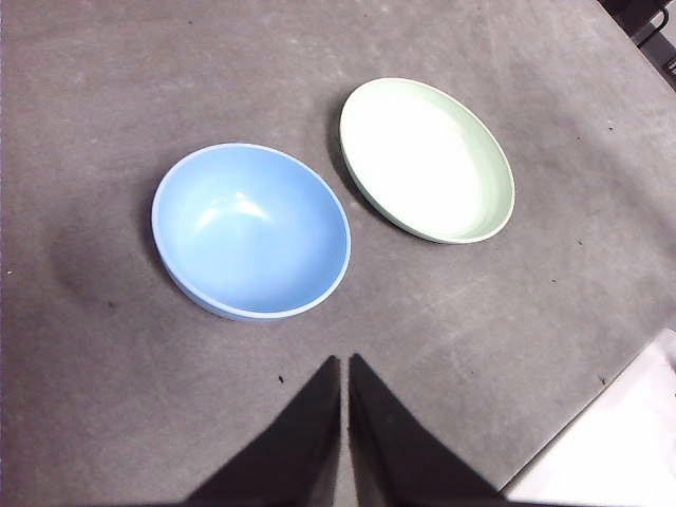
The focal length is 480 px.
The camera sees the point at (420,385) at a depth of 384 mm.
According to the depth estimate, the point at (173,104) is 414 mm from the camera.
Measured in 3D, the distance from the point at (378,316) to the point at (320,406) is 307 mm.
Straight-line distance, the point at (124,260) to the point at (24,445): 126 mm.
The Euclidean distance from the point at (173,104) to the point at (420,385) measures 314 mm.
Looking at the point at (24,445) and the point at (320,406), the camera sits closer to the point at (320,406).
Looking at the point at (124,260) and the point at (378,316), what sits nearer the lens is the point at (124,260).
